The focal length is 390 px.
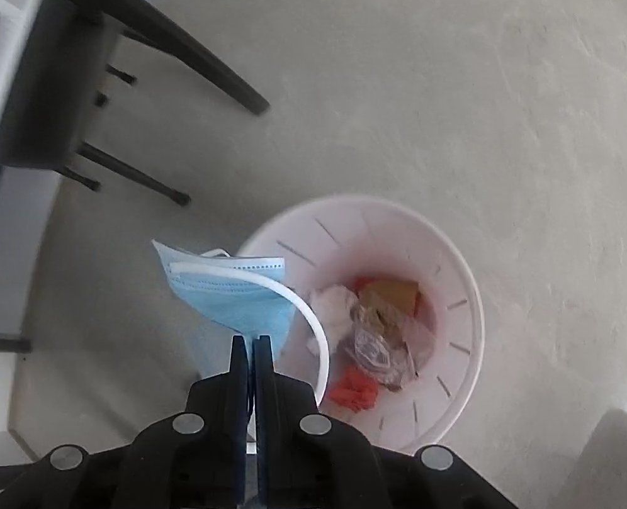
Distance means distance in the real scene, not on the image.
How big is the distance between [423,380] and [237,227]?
0.687 meters

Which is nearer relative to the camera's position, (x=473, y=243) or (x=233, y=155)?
(x=473, y=243)

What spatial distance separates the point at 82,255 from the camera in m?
1.199

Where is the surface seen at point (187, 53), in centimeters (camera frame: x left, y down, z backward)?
(25.9, -44.0, -73.2)

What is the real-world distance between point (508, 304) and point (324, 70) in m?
0.763

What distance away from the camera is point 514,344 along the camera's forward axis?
2.461 feet

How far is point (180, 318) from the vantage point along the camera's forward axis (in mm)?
1019

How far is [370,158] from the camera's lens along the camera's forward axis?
920mm

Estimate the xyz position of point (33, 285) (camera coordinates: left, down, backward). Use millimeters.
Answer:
(1130, 133, -1289)

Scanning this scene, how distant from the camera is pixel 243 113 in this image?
1.063m

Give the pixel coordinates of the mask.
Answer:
(232,297)

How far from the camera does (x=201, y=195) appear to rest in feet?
3.475

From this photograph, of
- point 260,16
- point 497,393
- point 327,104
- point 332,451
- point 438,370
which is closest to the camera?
point 332,451

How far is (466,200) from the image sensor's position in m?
0.832

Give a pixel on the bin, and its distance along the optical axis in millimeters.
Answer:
(465, 290), 328 millimeters

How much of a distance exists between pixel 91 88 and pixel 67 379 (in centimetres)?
102.6

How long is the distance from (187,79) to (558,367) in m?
1.349

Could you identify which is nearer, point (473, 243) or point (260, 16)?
point (473, 243)

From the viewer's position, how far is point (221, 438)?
0.252 ft
